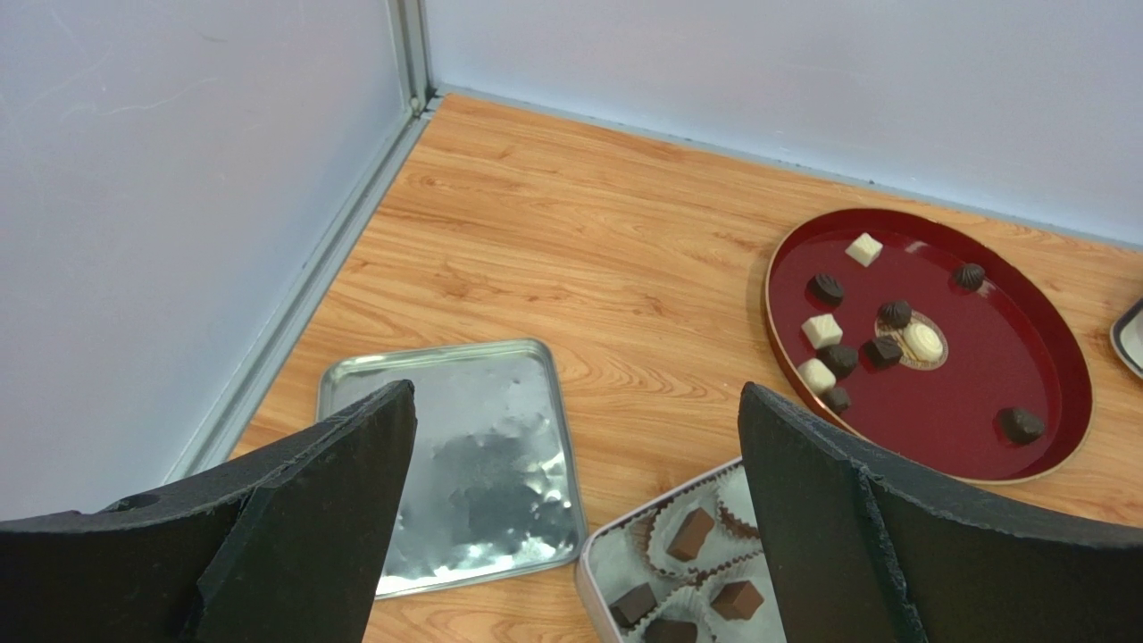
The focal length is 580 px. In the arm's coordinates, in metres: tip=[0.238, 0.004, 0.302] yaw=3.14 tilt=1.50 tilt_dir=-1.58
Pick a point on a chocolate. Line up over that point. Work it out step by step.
Chocolate: pixel (696, 525)
Going straight down, the gripper lands at: (532, 612)
Offset right in the image ≈ 0.111 m
Offset up in the image ≈ 0.054 m
Image right, in the arm's axes = (cos(yaw), sin(yaw)) = (cos(3.14), sin(3.14)) = (-1.000, 0.002)
Image up, in the arm's axes = (-sin(yaw), cos(yaw)) = (-0.002, -1.000)
Move = offset right × image right + offset up × image up = 0.111 × (-1.000, 0.002) + 0.054 × (-0.002, -1.000) = (-0.111, -0.054) m
New position = tip + move = (0.238, 0.004) + (-0.111, -0.054) = (0.127, -0.050) m
Length of the move = √((-0.111)² + (-0.054)²) = 0.123 m
Lined up before the move (within 0.02 m)? 0.123 ≥ 0.02, so no
